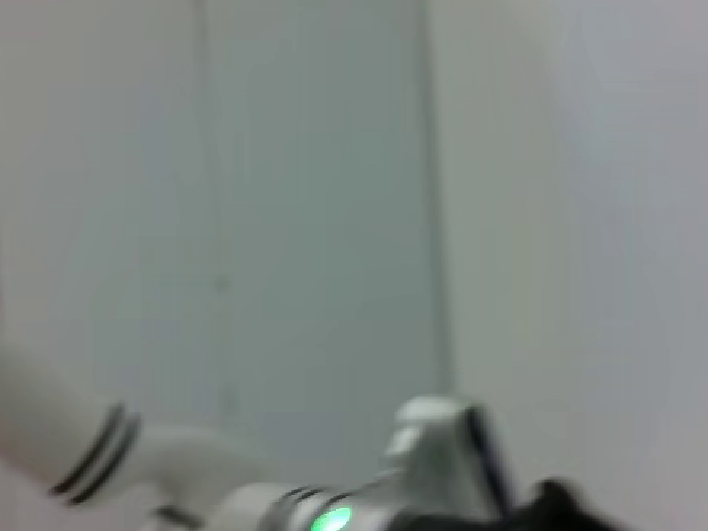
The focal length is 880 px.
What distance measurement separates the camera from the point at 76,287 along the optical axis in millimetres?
1331

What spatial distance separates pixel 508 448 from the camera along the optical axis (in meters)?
1.160

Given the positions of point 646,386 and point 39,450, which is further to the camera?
point 646,386

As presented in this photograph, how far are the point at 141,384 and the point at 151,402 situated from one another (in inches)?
1.21

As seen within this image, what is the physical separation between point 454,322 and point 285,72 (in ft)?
1.513

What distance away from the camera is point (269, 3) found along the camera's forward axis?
4.474 ft

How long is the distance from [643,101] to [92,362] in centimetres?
88.3

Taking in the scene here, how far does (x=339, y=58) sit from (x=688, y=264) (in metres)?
0.740

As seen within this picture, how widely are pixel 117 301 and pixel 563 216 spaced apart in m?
0.698

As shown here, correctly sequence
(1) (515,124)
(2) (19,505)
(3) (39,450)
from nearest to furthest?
(3) (39,450)
(1) (515,124)
(2) (19,505)

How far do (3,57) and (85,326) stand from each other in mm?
422

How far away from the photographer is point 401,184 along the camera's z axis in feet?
4.497

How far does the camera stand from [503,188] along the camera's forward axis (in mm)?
1125

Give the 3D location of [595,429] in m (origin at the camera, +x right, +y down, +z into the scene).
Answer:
(0.258, 0.176, 0.947)

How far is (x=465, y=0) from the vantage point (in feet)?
3.924

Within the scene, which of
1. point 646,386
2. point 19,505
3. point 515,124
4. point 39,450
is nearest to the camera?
point 39,450

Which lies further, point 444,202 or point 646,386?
point 444,202

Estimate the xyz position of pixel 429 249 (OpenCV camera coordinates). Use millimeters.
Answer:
(118, -25, 1377)

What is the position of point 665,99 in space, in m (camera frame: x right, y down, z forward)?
(0.275, -0.146, 0.797)

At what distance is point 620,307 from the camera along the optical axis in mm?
885

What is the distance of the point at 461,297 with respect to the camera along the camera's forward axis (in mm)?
1277

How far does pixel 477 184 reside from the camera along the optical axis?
1.199 meters

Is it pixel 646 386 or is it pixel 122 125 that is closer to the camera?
pixel 646 386
